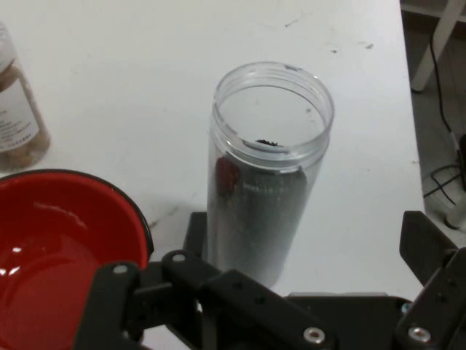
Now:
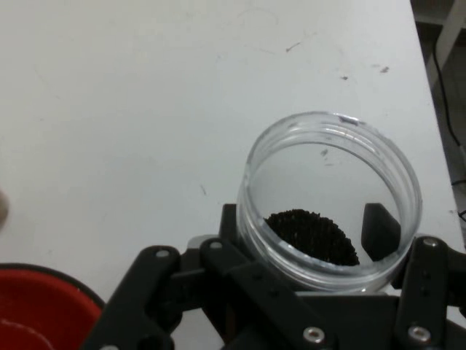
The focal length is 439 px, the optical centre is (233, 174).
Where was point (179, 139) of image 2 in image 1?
[190, 94]
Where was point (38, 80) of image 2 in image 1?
[72, 41]
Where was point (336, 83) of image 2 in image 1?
[326, 55]
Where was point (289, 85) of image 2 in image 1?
[285, 55]
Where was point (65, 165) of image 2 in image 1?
[95, 110]
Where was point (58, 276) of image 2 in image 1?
[96, 180]
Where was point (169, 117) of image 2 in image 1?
[182, 76]
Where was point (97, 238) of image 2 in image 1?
[121, 167]
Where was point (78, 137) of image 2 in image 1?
[105, 88]
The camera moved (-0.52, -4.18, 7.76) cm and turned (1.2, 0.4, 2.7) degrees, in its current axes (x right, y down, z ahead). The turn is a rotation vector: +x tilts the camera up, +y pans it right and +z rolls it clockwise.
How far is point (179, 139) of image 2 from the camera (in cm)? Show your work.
Same point in image 1: (190, 94)
Lens distortion: small
Corrected for the turn = (190, 94) rotated by (-1.2, -0.4, -2.7) degrees = (184, 106)
Disparity in y = 106 − 139 = -33 px
Pixels from centre = 106 − 174 = -68 px
Depth = (focal length × move down − pixels from centre × move ahead) / disparity = (439 × (-4.18) − (-68) × 7.76) / (-33) = (-1835.02 − (-527.68)) / (-33) = -1307.34 / (-33) = 39.6 cm
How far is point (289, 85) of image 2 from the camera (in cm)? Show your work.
Same point in image 1: (285, 55)
Lens distortion: small
Corrected for the turn = (285, 55) rotated by (-1.2, -0.4, -2.7) degrees = (276, 63)
Disparity in y = 63 − 85 = -22 px
Pixels from centre = 63 − 174 = -111 px
Depth = (focal length × move down − pixels from centre × move ahead) / disparity = (439 × (-4.18) − (-111) × 7.76) / (-22) = (-1835.02 − (-861.36)) / (-22) = -973.66 / (-22) = 44.3 cm
